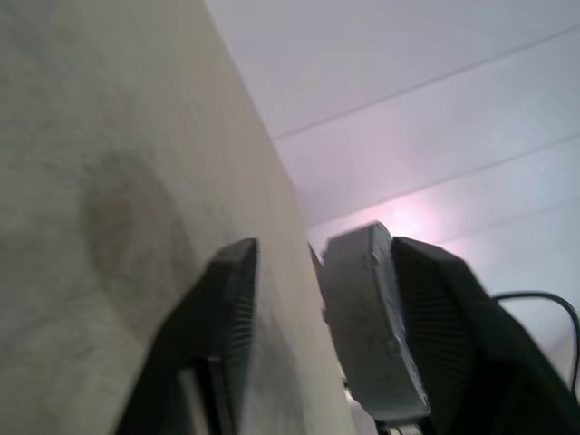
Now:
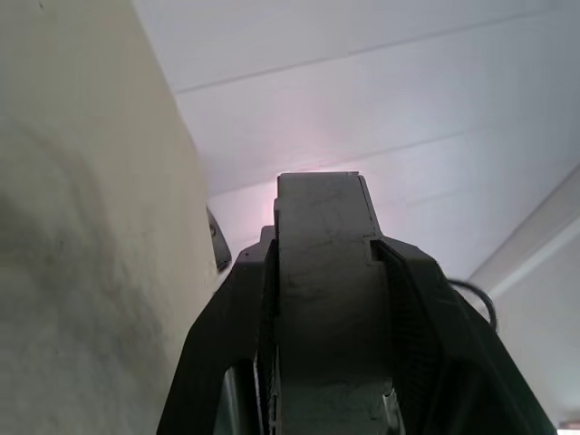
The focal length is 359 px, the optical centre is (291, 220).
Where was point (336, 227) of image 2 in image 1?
moved
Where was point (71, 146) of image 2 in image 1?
[221, 206]
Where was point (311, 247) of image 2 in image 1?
moved
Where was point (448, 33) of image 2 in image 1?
[539, 42]
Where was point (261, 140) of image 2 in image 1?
[352, 171]
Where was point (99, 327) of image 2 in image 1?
[254, 349]
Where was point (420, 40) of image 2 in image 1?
[507, 55]
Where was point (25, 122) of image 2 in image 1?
[198, 195]
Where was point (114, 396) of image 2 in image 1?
[269, 406]
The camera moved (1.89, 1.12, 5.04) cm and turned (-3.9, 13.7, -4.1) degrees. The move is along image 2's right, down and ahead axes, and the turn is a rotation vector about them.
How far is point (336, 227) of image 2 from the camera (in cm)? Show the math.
Same point in image 1: it moved, so can't triangulate
Estimated depth ≈ 9.8 cm
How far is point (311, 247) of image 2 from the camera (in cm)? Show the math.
Same point in image 1: it moved, so can't triangulate
Estimated depth ≈ 9.3 cm
